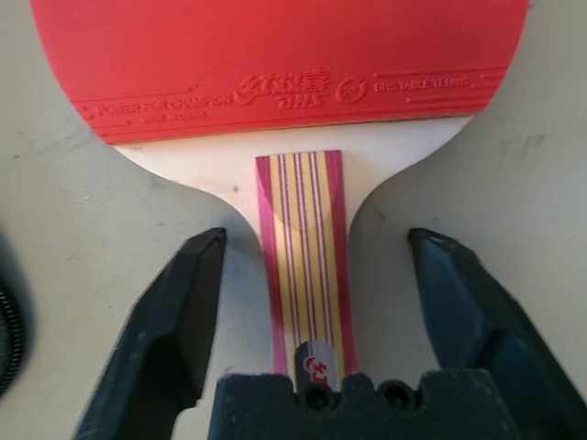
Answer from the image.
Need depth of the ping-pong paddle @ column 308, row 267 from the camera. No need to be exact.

11 centimetres.

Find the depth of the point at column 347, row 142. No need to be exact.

11 centimetres.

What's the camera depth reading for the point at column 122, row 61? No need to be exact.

10 centimetres.

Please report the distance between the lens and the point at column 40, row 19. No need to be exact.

10 centimetres.

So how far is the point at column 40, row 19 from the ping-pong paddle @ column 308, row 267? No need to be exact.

10 centimetres.

